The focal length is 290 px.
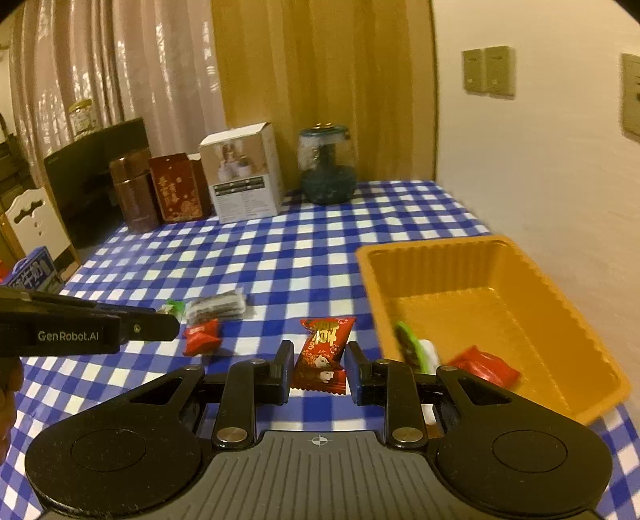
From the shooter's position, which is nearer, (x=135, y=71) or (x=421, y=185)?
(x=421, y=185)

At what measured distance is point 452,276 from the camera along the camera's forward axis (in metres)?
0.355

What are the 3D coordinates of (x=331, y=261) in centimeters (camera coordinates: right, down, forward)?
(2.1, -2.3, 45.1)

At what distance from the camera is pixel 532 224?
1.163 ft

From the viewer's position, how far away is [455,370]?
87 millimetres

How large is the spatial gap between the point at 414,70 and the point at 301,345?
0.645 m

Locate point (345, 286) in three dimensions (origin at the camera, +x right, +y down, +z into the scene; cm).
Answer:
(3.7, 1.4, 39.8)

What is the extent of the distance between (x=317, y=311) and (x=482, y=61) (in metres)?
0.506

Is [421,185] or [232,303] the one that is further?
[421,185]

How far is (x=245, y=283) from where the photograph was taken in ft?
1.409

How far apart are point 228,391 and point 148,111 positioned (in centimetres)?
175.9

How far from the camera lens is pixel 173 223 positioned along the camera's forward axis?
0.649 meters

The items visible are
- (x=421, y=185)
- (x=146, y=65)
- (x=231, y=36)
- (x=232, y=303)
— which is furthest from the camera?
(x=146, y=65)

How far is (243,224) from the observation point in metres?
0.596

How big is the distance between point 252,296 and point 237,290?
0.025 m

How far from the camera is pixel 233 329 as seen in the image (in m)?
0.353

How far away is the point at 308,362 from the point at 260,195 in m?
0.504

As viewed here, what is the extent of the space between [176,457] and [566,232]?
427 mm

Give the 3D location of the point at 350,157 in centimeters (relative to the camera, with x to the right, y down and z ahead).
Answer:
(6.5, -24.0, 57.3)

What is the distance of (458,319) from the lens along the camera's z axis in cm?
32.3

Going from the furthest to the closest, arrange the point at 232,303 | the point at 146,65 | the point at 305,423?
the point at 146,65, the point at 232,303, the point at 305,423

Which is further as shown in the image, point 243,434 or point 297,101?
point 297,101

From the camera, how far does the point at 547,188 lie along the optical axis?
308 mm
